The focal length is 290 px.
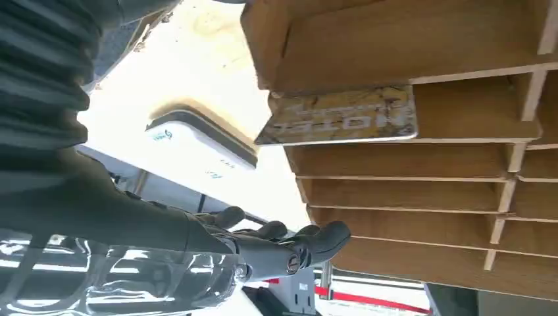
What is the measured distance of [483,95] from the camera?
10.9 centimetres

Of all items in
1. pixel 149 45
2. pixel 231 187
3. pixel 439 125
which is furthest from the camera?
pixel 231 187

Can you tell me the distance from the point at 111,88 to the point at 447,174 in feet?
1.036

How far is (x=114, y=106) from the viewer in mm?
329

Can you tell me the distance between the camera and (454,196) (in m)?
0.144

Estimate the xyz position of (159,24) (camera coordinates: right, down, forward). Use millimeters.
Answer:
(-90, -102, 211)

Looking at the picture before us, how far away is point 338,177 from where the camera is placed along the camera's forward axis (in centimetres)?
13.9

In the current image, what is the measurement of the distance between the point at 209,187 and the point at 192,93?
0.945 ft

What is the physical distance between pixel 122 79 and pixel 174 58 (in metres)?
0.076

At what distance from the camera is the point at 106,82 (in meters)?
0.289

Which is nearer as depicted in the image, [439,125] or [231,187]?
[439,125]

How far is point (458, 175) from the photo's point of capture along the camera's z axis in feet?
0.401

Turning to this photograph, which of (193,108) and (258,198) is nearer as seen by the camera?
(193,108)

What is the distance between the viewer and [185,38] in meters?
0.221

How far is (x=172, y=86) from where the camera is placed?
0.913 ft

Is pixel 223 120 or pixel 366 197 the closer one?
pixel 366 197

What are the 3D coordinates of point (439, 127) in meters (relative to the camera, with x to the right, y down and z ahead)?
(0.062, -0.013, 0.109)

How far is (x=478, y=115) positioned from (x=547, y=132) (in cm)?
2.7

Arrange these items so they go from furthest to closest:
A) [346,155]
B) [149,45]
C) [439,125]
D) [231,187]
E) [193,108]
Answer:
[231,187]
[193,108]
[149,45]
[346,155]
[439,125]

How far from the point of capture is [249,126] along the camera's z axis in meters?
0.325

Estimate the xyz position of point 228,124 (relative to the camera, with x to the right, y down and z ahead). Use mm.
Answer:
(-59, -41, 328)

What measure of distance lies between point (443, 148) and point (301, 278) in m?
1.504
